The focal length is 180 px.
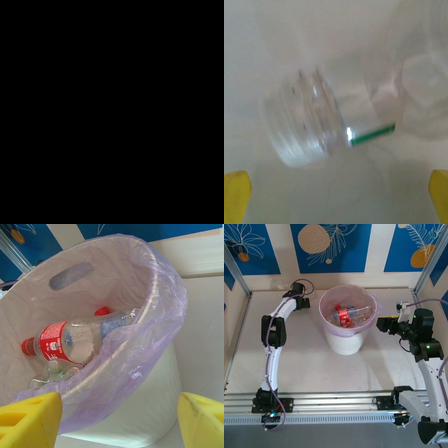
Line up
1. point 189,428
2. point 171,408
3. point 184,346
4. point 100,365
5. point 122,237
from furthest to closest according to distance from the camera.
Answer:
point 184,346, point 171,408, point 122,237, point 100,365, point 189,428

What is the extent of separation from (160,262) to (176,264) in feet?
1.495

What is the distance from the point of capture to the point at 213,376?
0.370 m

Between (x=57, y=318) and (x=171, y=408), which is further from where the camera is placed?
(x=57, y=318)

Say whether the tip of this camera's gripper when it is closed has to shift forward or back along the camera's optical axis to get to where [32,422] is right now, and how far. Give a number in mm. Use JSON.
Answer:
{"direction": "back", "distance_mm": 28}

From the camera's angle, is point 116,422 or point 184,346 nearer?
point 116,422

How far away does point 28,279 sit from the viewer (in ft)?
1.006

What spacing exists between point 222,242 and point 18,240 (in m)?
0.757

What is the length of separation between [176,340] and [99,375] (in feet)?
1.228

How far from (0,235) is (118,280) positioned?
0.729 m

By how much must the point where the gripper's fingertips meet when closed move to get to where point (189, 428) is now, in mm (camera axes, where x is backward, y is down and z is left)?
(15, 7, -30)

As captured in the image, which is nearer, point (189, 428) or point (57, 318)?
point (189, 428)

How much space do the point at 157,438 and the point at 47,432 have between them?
307 mm

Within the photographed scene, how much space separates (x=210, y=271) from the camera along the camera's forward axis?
53.8cm

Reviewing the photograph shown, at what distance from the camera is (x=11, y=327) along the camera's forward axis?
1.002 feet

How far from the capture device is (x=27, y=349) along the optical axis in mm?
311

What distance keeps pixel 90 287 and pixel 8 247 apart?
2.234 feet

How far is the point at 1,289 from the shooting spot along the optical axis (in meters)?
0.416

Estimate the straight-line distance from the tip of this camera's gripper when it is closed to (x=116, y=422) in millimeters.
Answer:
127

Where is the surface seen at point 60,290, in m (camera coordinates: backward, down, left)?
(-0.334, -0.082, 0.093)

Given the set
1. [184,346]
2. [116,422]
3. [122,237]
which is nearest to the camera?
[116,422]

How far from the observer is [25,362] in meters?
0.318

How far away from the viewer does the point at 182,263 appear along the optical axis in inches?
22.01

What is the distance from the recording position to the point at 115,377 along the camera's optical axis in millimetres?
127

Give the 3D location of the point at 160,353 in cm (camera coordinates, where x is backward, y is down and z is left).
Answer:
(-14.3, 1.4, -3.8)

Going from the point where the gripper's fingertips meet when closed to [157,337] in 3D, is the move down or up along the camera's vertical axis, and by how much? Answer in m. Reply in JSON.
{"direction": "up", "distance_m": 0.032}

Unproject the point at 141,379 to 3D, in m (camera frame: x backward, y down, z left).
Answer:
(-0.143, 0.034, -0.023)
